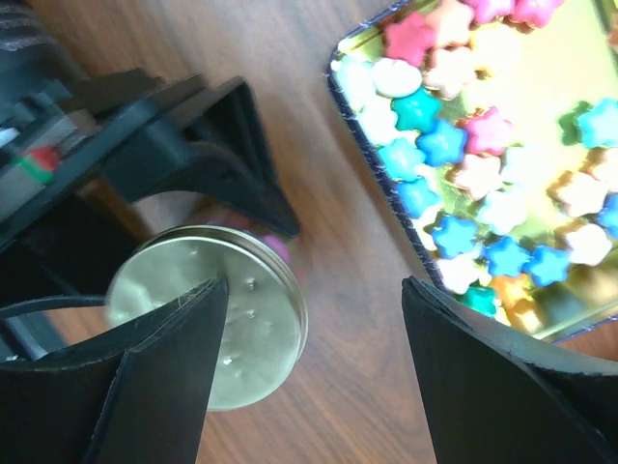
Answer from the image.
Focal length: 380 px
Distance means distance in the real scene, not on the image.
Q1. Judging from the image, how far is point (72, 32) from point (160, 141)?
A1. I'd say 15.9cm.

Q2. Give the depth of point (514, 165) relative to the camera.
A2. Close to 19.4cm.

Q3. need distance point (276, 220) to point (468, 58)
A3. Estimated: 11.9cm.

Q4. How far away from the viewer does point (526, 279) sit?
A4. The depth is 21.6cm.

